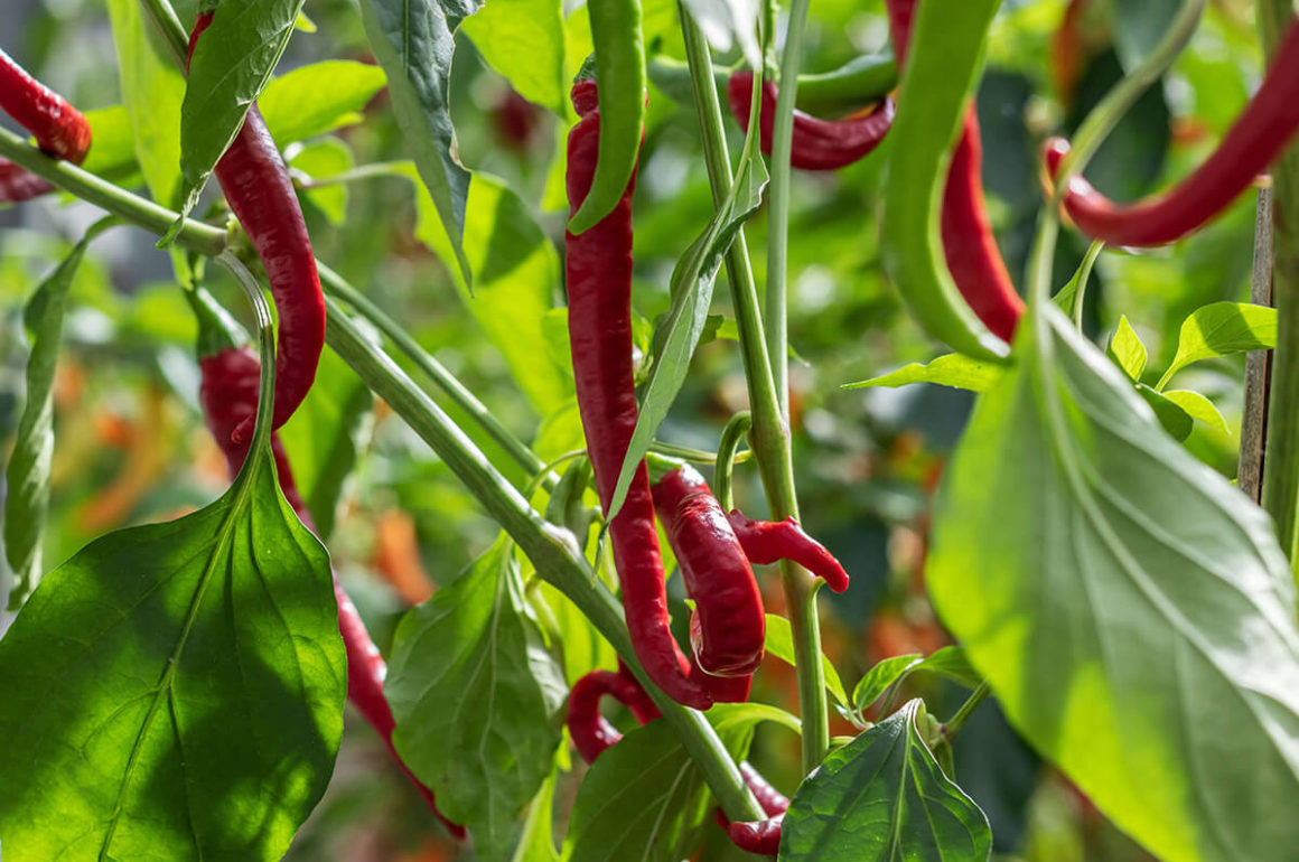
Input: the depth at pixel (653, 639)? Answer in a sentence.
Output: The depth is 0.454 metres.
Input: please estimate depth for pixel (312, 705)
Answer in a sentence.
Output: The camera is 0.466 metres from pixel (312, 705).
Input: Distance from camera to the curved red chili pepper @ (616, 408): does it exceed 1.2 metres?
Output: no
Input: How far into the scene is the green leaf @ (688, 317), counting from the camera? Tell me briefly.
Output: 0.415 metres or so.
